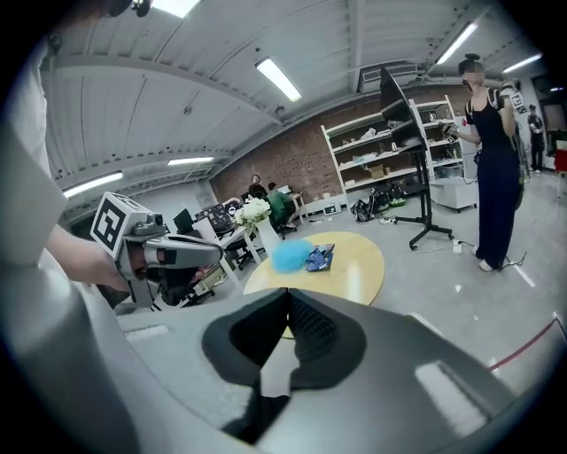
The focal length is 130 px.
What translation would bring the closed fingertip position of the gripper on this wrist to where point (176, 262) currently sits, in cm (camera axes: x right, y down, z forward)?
(-14.2, 0.1, 4.0)

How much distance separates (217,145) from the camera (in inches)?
125.56

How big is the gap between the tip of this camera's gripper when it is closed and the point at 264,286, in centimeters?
49.5

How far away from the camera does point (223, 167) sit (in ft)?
13.96

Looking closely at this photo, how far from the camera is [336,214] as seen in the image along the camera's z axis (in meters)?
3.18

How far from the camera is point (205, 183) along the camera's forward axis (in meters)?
4.75

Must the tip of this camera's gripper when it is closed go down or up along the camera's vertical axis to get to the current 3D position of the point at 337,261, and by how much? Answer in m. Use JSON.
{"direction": "down", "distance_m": 0.101}

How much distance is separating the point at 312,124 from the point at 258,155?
5.884 ft

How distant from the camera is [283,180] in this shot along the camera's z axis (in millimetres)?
3791

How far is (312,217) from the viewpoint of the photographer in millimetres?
3651

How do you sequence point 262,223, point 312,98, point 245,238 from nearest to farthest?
1. point 262,223
2. point 245,238
3. point 312,98

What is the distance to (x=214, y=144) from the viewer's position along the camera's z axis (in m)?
3.03

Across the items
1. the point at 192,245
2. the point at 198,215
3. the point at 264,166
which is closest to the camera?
the point at 192,245

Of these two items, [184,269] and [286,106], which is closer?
[184,269]

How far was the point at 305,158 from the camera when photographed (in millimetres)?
3332

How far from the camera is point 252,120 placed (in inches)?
105.55

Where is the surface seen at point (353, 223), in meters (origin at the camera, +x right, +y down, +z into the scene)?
(1.226, 0.020, 2.372)

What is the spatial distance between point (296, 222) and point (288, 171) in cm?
144.3

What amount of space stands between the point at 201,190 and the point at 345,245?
5483mm

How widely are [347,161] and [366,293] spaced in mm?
3305

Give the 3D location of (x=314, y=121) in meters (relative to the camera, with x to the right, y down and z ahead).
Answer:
(0.688, -2.535, 2.879)

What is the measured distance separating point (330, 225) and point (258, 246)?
63.03 inches

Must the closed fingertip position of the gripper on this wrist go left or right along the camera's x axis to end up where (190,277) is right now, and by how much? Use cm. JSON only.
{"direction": "left", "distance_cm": 15.7}

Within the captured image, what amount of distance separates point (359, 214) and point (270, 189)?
2.02m

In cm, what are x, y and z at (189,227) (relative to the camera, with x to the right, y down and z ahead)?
(-127.3, 5.9, 151.4)

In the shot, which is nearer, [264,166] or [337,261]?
[337,261]

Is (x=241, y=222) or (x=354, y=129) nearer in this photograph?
(x=241, y=222)
